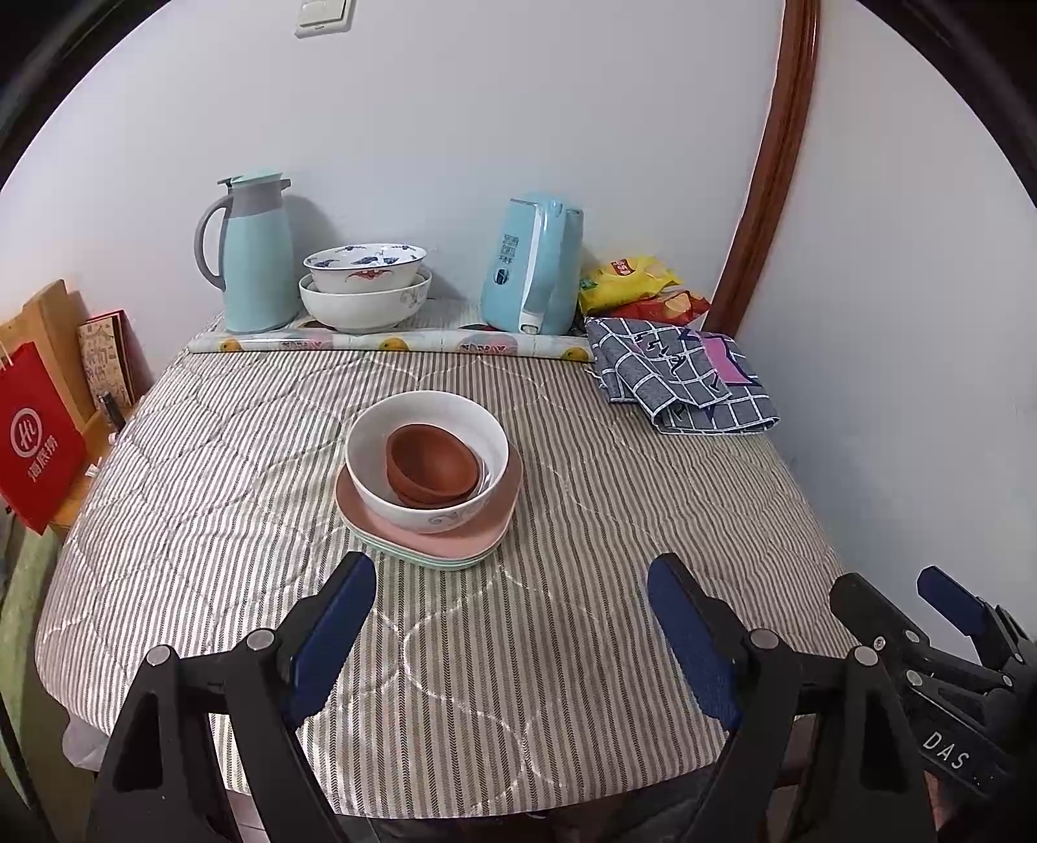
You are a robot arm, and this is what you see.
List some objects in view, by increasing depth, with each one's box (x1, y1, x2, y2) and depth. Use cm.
- pink plate: [336, 446, 523, 562], 28.2 cm
- brown bowl: [386, 424, 480, 508], 30.7 cm
- white bowl: [345, 390, 509, 534], 32.6 cm
- light blue electric kettle: [194, 171, 301, 333], 44.4 cm
- white bowl: [299, 273, 431, 334], 45.9 cm
- light blue electric kettle: [481, 195, 583, 335], 46.2 cm
- white bowl: [303, 243, 426, 293], 47.3 cm
- checkered cloth: [586, 318, 779, 434], 50.6 cm
- red snack bag: [609, 290, 710, 326], 53.0 cm
- yellow snack bag: [578, 256, 682, 316], 58.1 cm

